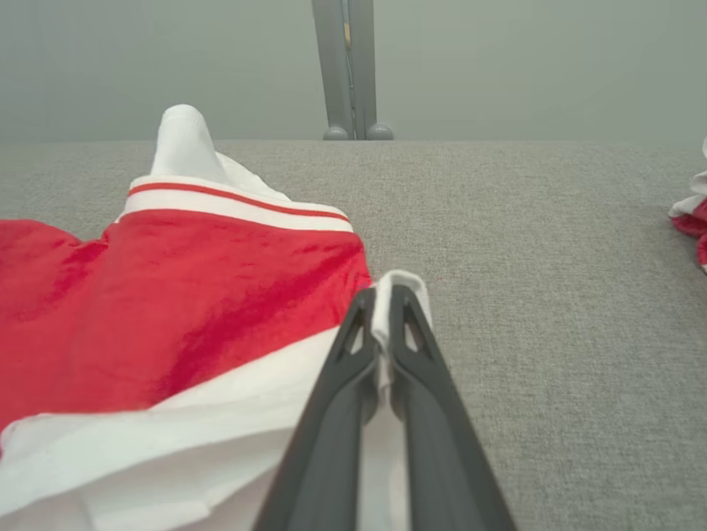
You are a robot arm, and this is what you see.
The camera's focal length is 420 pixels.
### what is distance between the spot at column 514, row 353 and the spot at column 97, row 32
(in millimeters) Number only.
679

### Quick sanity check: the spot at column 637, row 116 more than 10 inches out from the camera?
Yes.

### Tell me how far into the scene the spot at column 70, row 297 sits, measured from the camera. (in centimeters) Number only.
20.4

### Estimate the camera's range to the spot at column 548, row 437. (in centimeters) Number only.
14.9

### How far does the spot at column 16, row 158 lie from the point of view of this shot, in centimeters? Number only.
35.0

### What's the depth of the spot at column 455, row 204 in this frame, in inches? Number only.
10.0

